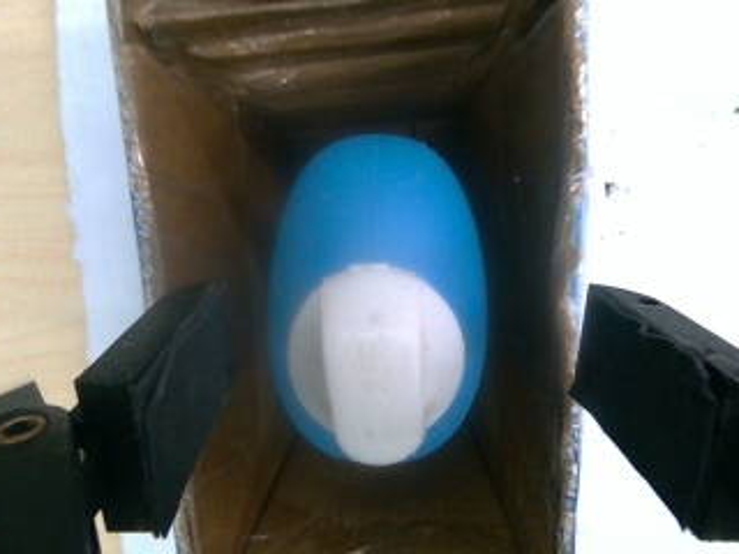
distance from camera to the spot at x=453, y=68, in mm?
about 174 millimeters
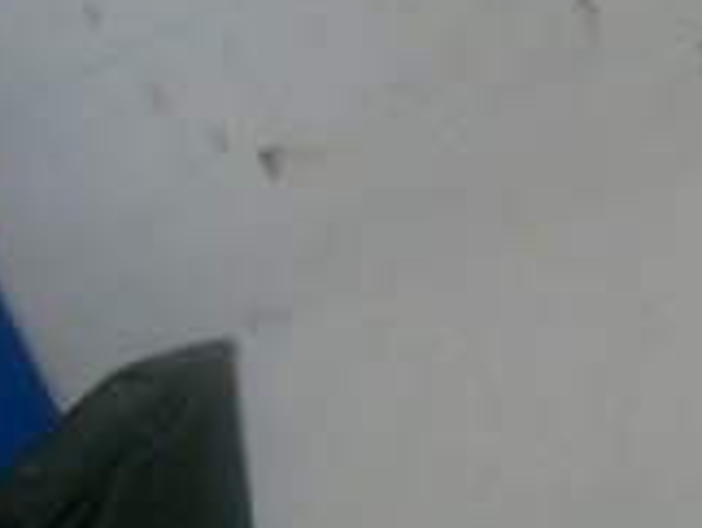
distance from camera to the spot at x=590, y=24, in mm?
about 239 millimeters
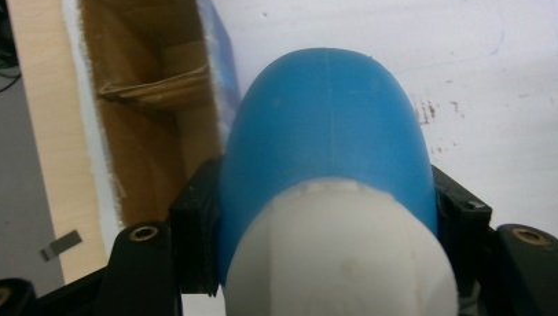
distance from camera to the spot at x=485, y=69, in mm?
about 407 millimeters
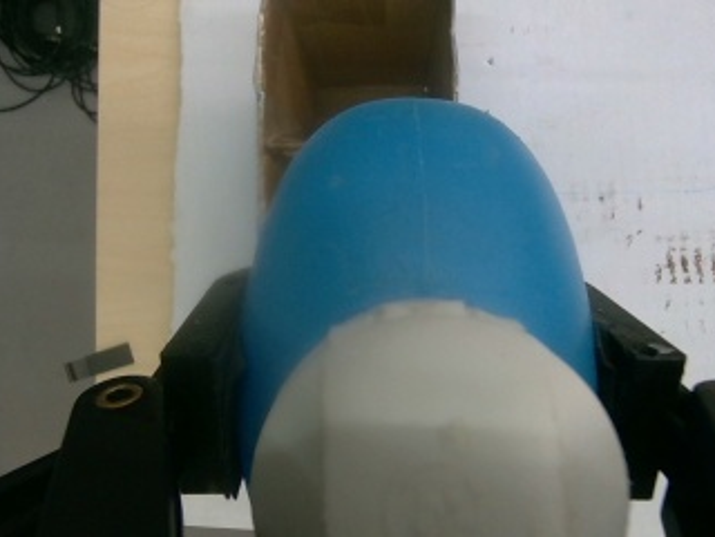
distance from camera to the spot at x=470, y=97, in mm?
about 418 millimeters
